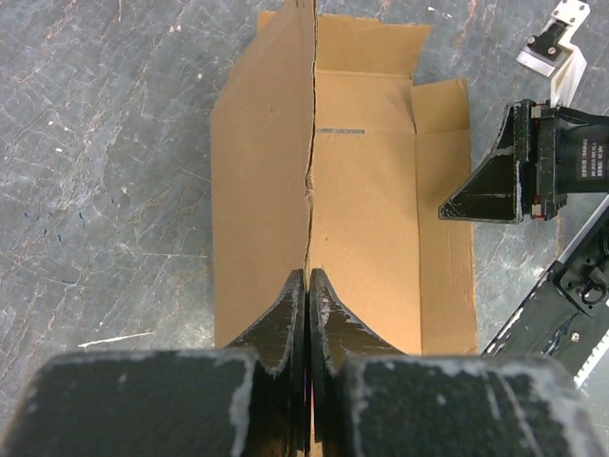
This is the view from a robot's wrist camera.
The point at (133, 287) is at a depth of 35.9 cm.
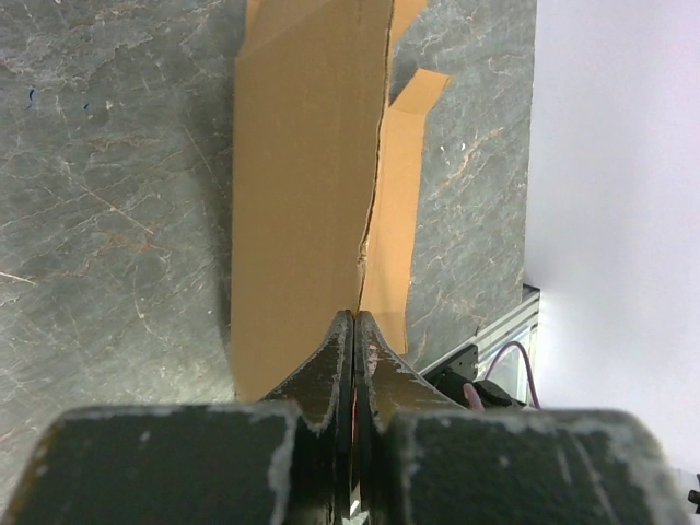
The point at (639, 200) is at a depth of 66.9 cm.
